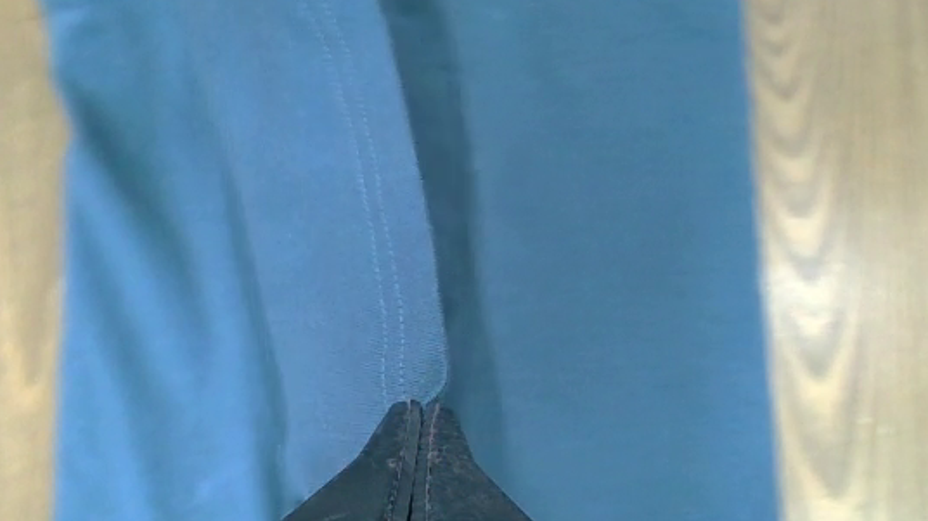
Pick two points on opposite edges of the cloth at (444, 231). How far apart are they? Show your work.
Physical size ≈ 24.7 cm
Opposite edges: (68, 231), (754, 231)
Size in the image = 754 - 68 = 686 px
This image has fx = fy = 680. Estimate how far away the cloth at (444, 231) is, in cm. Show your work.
Distance = focal length × physical size / size in the image = 680 × 24.7 / 686 = 24.5 cm
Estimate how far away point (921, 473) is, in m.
0.196
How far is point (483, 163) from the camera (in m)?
0.233
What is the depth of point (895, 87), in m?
0.212
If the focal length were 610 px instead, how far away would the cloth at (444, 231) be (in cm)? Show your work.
Distance = focal length × physical size / size in the image = 610 × 24.7 / 686 = 22.0 cm
